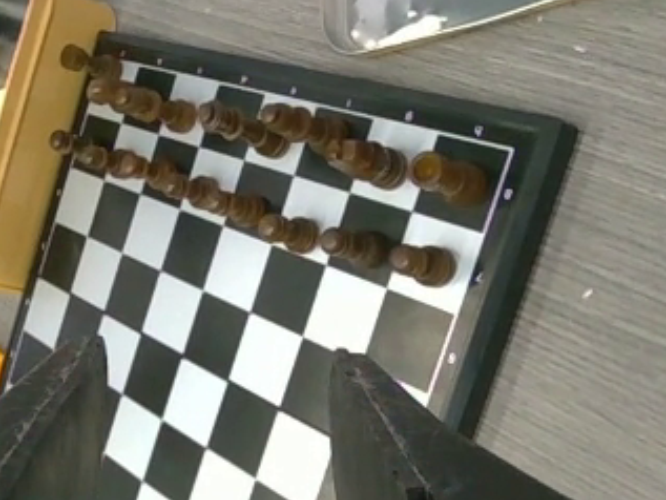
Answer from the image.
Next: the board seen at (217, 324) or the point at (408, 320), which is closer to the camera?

point at (408, 320)

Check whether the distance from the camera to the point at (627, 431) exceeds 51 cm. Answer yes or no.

no

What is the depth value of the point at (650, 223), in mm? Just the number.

324

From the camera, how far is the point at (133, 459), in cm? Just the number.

43.2

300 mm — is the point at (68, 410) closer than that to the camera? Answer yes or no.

yes

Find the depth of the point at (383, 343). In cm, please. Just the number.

36.0

